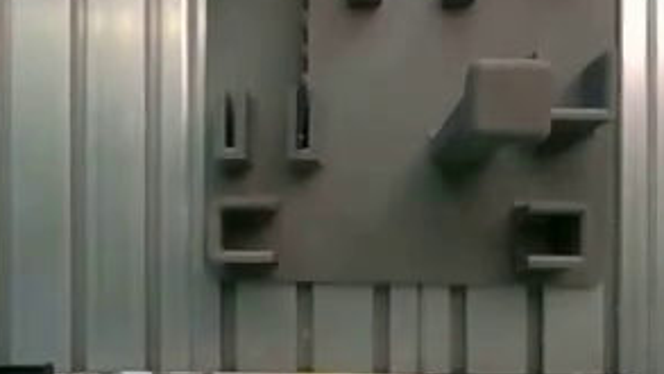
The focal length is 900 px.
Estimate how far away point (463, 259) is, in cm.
45.9
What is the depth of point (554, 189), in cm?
45.8
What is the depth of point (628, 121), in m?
0.462
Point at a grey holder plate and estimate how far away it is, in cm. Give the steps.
Location: (411, 14)
Edges: (207, 70), (613, 70)
Span in the image = 613 − 207 = 406 px
Actual span ≈ 19.9 cm
Distance from the camera = focal length × actual span ÷ span in the image = 900 × 19.9 ÷ 406 = 44.1 cm
